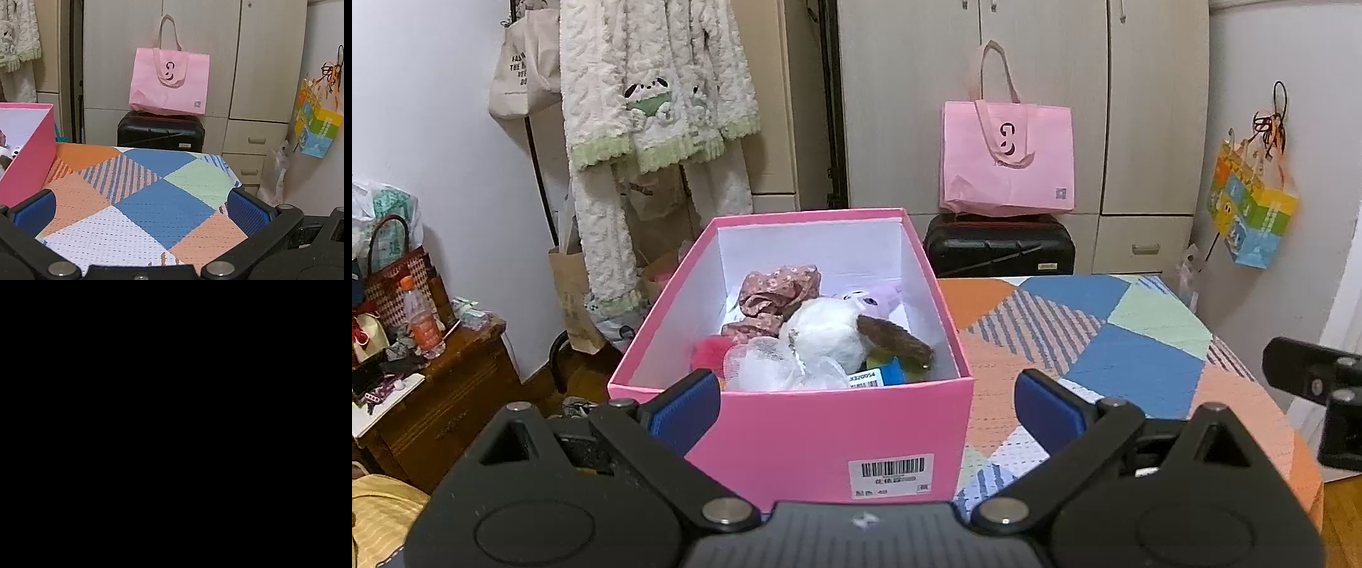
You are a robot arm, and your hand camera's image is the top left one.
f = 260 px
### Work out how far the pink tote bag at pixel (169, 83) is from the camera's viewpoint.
107.5 centimetres from the camera.

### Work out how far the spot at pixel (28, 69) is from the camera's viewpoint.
119.5 centimetres from the camera.

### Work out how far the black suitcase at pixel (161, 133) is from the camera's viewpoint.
105.5 centimetres from the camera.

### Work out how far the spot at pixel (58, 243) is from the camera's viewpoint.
31.4 centimetres from the camera.

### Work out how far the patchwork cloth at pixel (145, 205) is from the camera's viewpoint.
41.6 centimetres from the camera.

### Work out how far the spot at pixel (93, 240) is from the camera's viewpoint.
33.3 centimetres from the camera.

